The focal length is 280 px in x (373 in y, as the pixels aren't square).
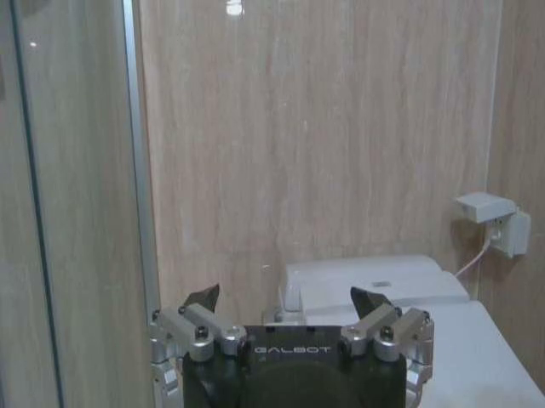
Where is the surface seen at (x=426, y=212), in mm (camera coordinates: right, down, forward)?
(470, 6, 838)

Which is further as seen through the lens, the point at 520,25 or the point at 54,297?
the point at 520,25

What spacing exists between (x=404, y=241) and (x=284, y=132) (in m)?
0.452

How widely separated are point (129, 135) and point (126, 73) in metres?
0.121

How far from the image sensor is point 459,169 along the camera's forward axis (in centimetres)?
83.4

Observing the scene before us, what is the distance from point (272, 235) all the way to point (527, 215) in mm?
712

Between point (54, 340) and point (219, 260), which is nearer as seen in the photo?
point (54, 340)

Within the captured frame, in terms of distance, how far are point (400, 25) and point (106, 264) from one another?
931mm

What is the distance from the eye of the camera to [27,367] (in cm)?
37.8

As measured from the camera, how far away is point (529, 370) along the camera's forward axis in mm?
772

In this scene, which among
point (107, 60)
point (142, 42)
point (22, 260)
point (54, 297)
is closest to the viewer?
point (22, 260)

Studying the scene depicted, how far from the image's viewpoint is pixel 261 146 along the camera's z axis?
81.4 cm

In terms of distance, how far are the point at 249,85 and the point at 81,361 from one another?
636 millimetres

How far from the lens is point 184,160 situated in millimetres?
798

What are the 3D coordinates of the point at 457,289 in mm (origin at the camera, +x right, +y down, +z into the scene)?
(401, 130, 589)

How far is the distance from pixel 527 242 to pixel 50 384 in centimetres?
112.3

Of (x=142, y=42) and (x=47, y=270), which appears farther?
(x=142, y=42)

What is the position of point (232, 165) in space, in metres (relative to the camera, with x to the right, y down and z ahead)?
(-0.123, -0.097, 0.810)

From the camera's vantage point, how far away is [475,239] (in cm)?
84.3

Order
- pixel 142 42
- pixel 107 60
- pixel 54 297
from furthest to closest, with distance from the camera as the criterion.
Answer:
1. pixel 142 42
2. pixel 107 60
3. pixel 54 297

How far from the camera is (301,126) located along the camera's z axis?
0.820 metres

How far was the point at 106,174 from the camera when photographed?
2.039 feet

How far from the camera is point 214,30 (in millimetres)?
780
